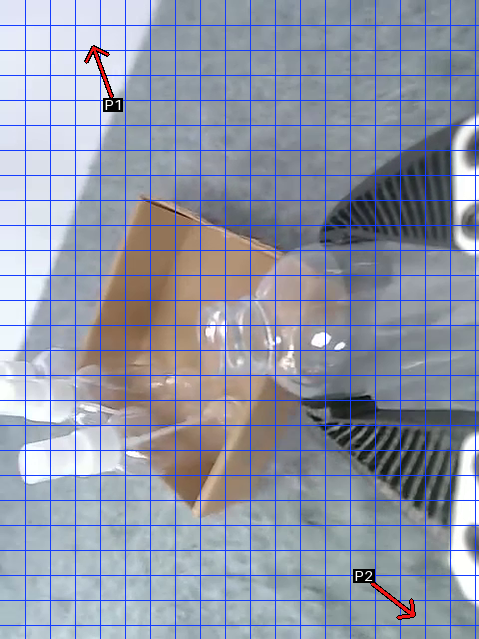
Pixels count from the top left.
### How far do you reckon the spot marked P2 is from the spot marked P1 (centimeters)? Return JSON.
{"estimate_cm": 47.4}

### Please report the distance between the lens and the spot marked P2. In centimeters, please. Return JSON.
{"estimate_cm": 23.9}

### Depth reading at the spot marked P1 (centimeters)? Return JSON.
{"estimate_cm": 39.2}

